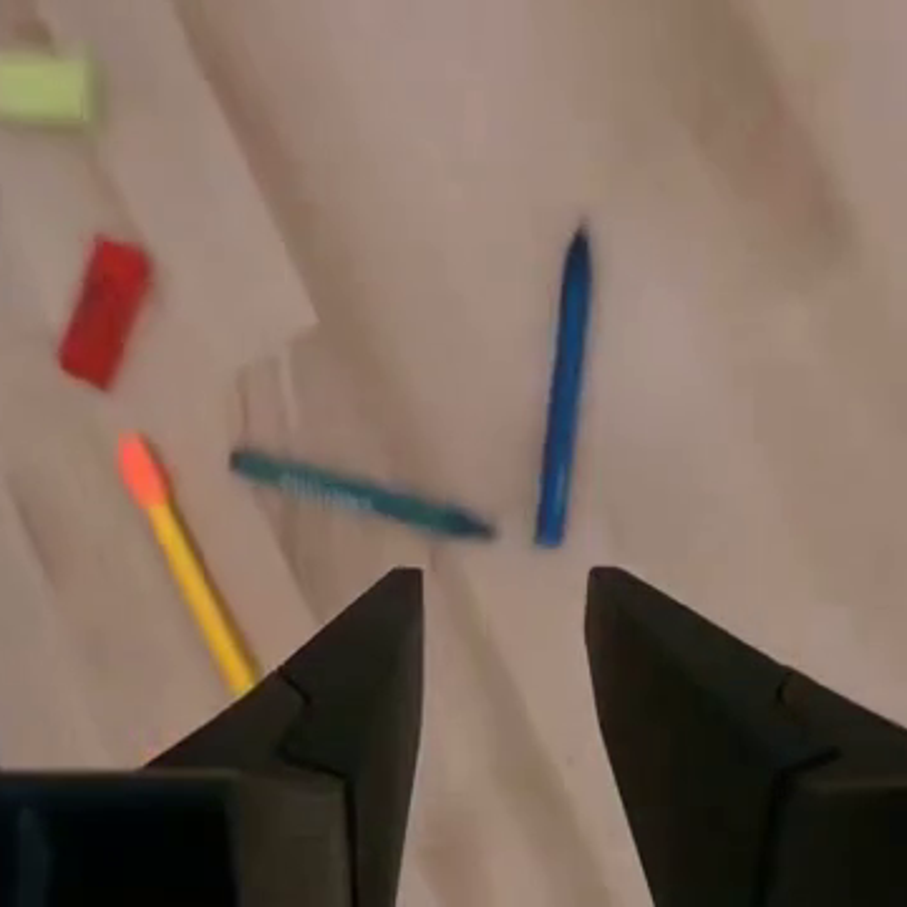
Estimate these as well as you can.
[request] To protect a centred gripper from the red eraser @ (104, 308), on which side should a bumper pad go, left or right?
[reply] Left.
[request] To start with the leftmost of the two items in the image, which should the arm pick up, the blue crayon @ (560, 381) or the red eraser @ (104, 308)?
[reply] The red eraser.
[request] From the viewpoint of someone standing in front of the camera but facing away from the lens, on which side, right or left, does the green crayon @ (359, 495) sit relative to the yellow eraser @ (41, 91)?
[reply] Right.
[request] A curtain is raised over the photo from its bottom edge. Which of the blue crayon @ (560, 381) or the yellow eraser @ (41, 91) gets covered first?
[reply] The blue crayon.
